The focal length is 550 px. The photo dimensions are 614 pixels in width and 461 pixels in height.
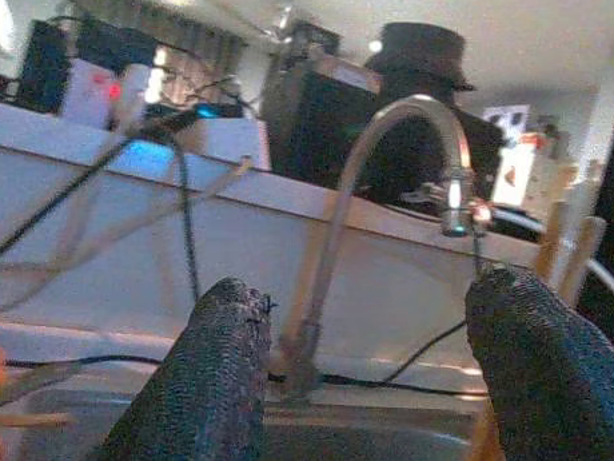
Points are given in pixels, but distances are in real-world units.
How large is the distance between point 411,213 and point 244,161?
0.747ft

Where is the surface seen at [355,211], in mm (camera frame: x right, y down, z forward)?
(55, -20, 621)

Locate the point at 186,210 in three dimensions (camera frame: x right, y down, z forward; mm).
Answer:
(-108, -16, 483)

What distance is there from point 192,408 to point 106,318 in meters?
0.524

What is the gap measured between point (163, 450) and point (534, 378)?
2.03 inches

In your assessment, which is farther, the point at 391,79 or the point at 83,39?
the point at 391,79

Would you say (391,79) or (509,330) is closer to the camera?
(509,330)

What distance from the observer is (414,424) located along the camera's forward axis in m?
0.610

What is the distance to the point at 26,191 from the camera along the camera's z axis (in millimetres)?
490

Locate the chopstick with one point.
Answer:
(582, 251)

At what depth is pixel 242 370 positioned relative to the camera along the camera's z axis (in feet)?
0.246

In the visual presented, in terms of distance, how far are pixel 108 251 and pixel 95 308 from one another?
5.9 cm

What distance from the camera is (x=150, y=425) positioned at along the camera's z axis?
0.063 m

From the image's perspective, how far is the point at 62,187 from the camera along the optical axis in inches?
19.80

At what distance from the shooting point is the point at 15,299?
1.670 feet

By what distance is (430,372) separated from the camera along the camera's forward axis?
73.1 cm

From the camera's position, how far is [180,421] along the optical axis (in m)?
0.063

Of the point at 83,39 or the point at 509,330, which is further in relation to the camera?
the point at 83,39
